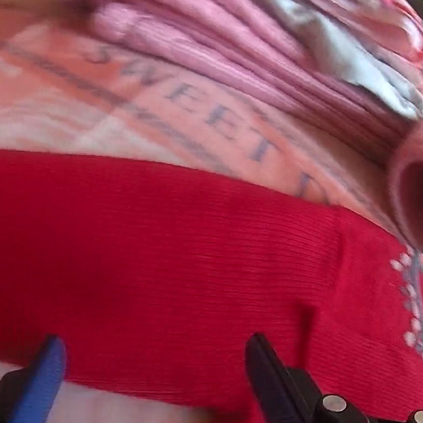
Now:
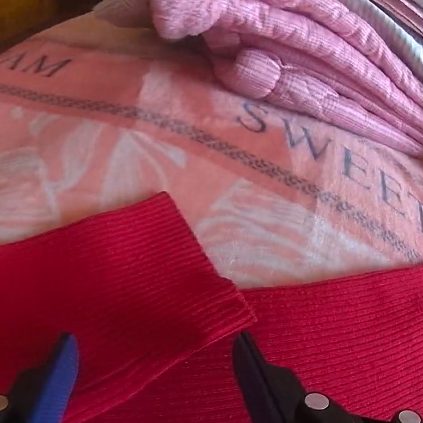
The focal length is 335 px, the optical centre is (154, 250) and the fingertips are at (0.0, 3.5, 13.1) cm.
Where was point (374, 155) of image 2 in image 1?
[223, 95]
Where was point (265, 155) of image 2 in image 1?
[89, 76]
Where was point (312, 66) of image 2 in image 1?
[169, 15]
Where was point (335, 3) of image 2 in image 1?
out of view
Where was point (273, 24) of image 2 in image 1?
out of view
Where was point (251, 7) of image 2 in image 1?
out of view
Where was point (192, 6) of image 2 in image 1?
out of view
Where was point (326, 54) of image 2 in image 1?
[174, 1]
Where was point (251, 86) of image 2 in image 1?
[106, 30]
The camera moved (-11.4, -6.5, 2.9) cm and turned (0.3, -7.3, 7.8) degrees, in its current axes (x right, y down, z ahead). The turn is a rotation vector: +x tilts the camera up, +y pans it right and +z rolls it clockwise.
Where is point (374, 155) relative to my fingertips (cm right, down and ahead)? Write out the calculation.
Match in image 1: (223, 95)
Lens distortion: too large to triangulate
Depth by eye ~ 23.6 cm
Right of the camera ~ 19.1 cm
Down from the camera ~ -8.2 cm
Offset = (right, down, depth) - fingertips = (19.1, -8.2, 23.6) - (0.0, 3.5, 13.1) = (19.1, -11.7, 10.5) cm
Between the fingers? no
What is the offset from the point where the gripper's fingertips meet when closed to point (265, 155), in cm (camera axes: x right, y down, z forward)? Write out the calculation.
Match in image 1: (89, 76)
Lens distortion: too large to triangulate
Depth by eye ~ 21.3 cm
Right of the camera ~ 7.6 cm
Down from the camera ~ -6.5 cm
Offset = (right, down, depth) - fingertips = (7.6, -6.5, 21.3) - (0.0, 3.5, 13.1) = (7.6, -10.0, 8.2) cm
Between the fingers? no
